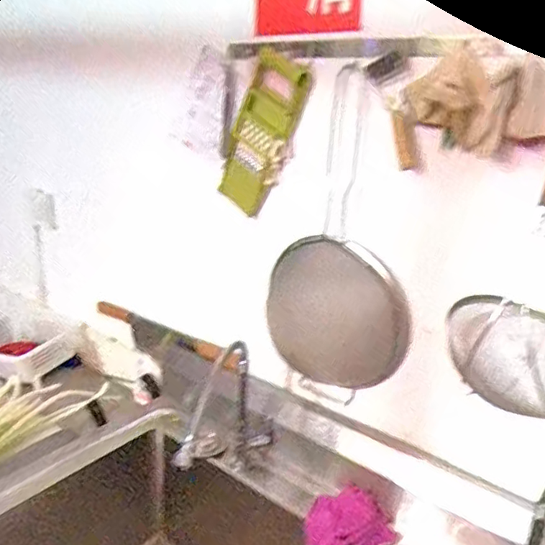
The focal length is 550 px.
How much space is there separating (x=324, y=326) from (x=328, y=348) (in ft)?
0.13

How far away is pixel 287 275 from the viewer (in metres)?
0.95

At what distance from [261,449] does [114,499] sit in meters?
0.31

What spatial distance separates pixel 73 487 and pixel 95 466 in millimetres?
50

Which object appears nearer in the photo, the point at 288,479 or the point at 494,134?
the point at 494,134

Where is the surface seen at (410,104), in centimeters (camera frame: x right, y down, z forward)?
(19.1, -23.3, 76.6)

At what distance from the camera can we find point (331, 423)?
99.4 centimetres

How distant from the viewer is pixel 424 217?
780 millimetres

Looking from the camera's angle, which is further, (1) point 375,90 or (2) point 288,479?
(2) point 288,479

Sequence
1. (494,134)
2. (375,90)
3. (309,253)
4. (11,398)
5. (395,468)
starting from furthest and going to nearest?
1. (11,398)
2. (395,468)
3. (309,253)
4. (375,90)
5. (494,134)

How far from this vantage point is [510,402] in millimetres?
719

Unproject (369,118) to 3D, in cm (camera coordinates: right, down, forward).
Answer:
(14.3, -22.7, 81.2)

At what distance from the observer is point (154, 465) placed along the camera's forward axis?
111.5cm

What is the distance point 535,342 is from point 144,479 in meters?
0.80

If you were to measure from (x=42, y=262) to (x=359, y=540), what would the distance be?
1.06m

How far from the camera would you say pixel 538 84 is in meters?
0.65

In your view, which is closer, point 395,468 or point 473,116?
point 473,116

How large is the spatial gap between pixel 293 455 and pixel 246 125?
1.941 ft

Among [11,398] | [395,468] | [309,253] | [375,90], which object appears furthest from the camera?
[11,398]

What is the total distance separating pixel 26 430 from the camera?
115.8cm

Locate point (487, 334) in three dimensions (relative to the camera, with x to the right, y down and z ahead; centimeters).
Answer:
(26.3, 7.6, 67.5)

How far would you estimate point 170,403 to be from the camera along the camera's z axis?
1187 millimetres

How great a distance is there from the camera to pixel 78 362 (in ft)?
4.57
